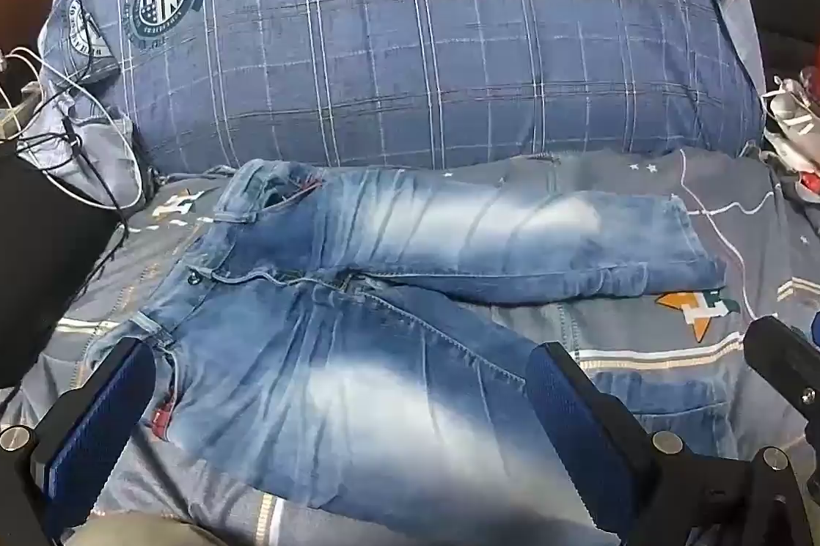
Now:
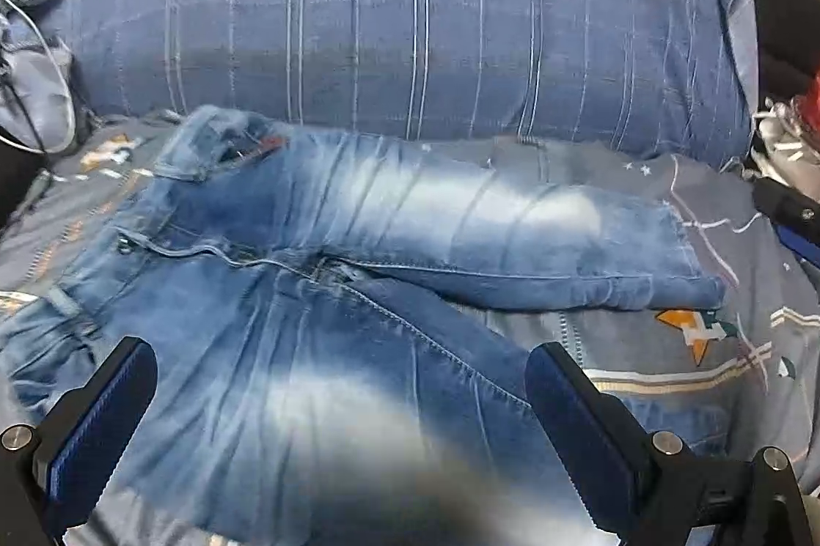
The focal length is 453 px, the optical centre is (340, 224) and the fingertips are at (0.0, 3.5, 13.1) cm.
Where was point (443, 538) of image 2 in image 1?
[450, 493]
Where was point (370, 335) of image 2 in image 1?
[390, 331]
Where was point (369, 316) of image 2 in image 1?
[388, 316]
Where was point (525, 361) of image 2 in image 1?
[527, 353]
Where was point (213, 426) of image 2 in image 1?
[265, 407]
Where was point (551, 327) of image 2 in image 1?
[551, 317]
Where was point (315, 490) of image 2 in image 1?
[345, 455]
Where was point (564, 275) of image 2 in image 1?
[559, 271]
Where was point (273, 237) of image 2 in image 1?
[312, 263]
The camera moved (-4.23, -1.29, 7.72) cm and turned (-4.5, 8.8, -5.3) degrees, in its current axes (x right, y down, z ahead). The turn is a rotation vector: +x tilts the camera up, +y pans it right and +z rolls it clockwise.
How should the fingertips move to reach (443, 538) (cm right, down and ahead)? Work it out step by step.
Match in image 1: (450, 493)
Lens distortion: too large to triangulate
Depth ≈ 21.3 cm
Right of the camera ≈ 6.0 cm
Down from the camera ≈ 18.4 cm
Offset = (right, down, depth) - fingertips = (6.0, 18.4, 21.3) - (0.0, 3.5, 13.1) = (6.0, 14.9, 8.2) cm
Between the fingers? no
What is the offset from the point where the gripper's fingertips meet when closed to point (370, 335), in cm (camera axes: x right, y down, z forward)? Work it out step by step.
Match in image 1: (390, 331)
Lens distortion: small
Corrected for the turn = (390, 331) rotated by (4.5, -8.8, 5.3) degrees = (312, 295)
Disparity in x = 312 - 370 = -58 px
Pixels from centre = 312 - 340 = -28 px
Depth = (focal length * move right - pixels from centre * move ahead) / disparity = (453 * (-4.23) - (-28) * 7.72) / (-58) = (-1916.19 - (-216.16)) / (-58) = -1700.03 / (-58) = 29.3 cm
Right of the camera ≈ 2.0 cm
Down from the camera ≈ 7.4 cm
Offset = (right, down, depth) - fingertips = (2.0, 7.4, 29.3) - (0.0, 3.5, 13.1) = (2.0, 3.9, 16.2) cm
Between the fingers? no
